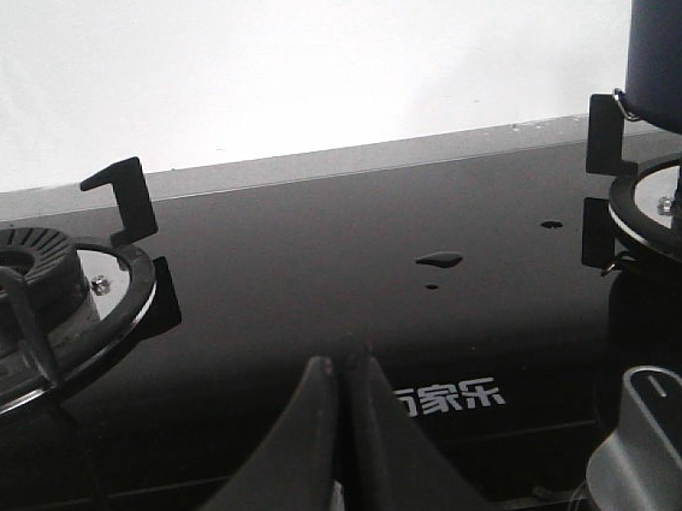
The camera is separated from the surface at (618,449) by 0.167 m.
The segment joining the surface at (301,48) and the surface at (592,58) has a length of 0.263 m.
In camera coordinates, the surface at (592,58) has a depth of 0.534 m.
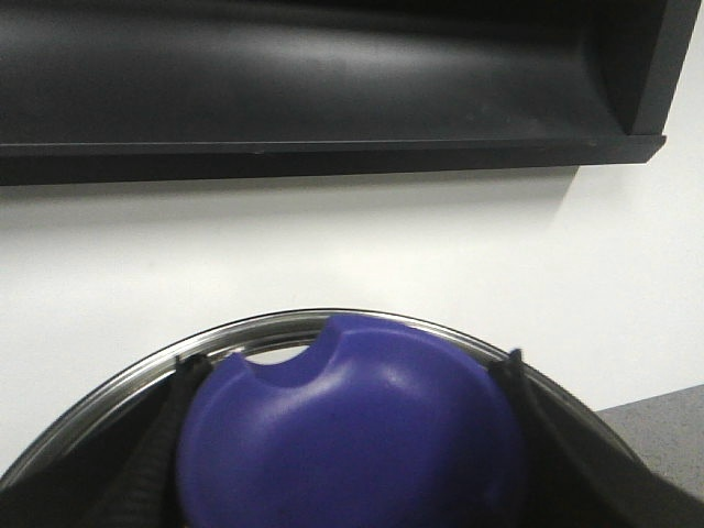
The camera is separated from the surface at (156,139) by 0.291 m.
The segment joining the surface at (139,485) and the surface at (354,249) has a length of 0.353 m.
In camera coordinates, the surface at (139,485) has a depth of 0.084 m.
